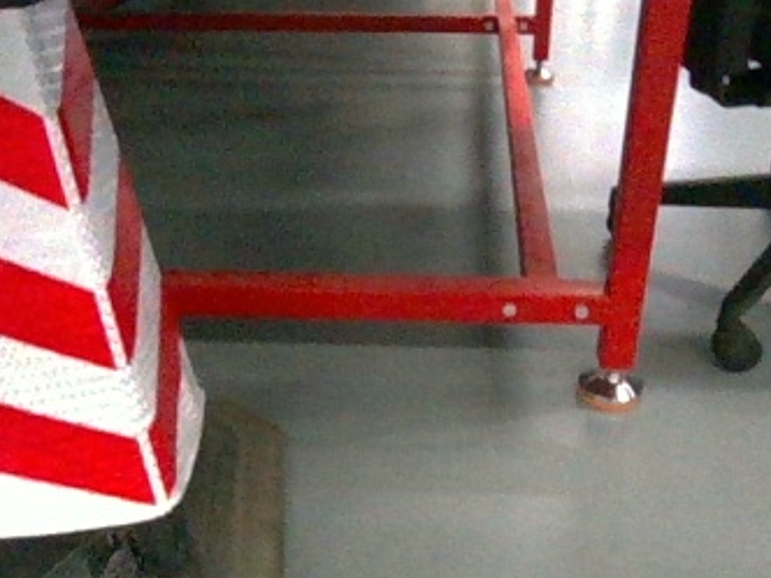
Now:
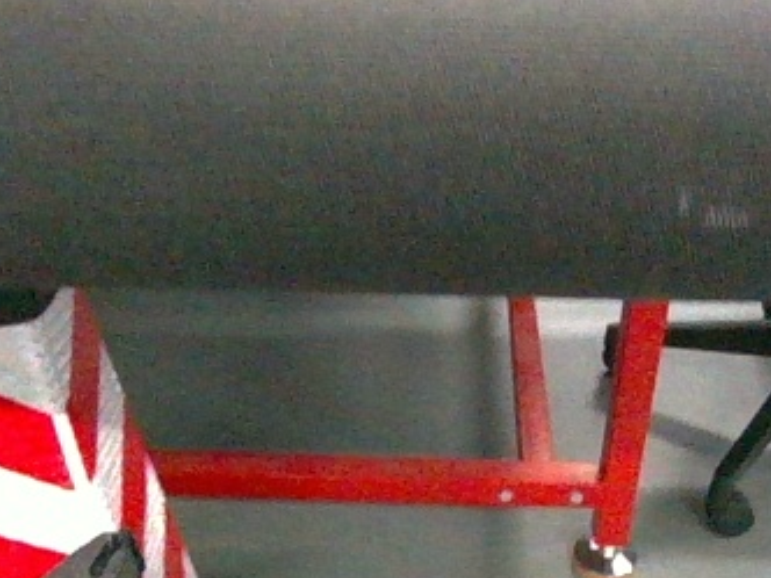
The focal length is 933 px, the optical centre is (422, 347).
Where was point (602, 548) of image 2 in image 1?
[607, 374]
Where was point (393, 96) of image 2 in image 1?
out of view
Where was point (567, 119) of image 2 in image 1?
out of view
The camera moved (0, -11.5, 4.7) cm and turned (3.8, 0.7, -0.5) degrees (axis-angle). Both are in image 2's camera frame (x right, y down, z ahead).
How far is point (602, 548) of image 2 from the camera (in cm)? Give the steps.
Same point in image 1: (607, 374)
Lens distortion: small
Corrected for the turn = (607, 374) rotated by (-3.8, -0.7, 0.5) degrees = (595, 438)
Disparity in y = 438 - 548 = -110 px
Pixels from centre = 438 - 347 = 91 px
Depth = (focal length × move down - pixels from centre × move ahead) / disparity = (933 × (-11.5) - 91 × 4.7) / (-110) = (-10729.5 - 427.7) / (-110) = -11157.2 / (-110) = 101.4 cm
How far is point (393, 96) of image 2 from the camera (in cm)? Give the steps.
Same point in image 1: out of view, so can't triangulate
Depth ≈ 27.6 cm
